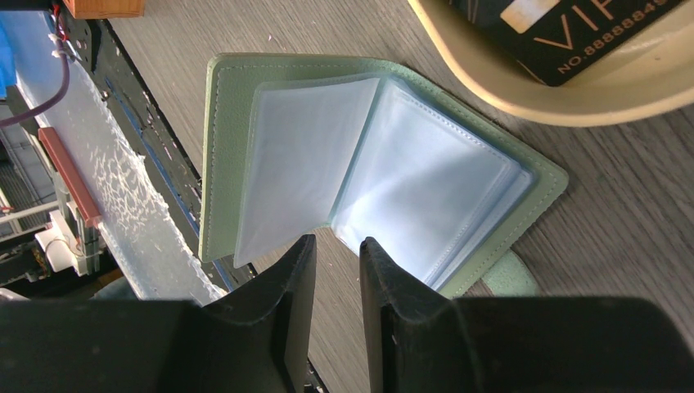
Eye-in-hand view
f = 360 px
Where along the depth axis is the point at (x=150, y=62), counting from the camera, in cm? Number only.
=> 31.0
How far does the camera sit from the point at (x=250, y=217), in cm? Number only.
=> 14.7
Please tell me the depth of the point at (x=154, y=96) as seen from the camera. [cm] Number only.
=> 33.1
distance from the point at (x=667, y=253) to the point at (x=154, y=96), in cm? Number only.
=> 37.4
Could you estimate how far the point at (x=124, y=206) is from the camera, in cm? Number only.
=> 53.8
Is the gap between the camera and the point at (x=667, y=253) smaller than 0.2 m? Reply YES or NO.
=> YES
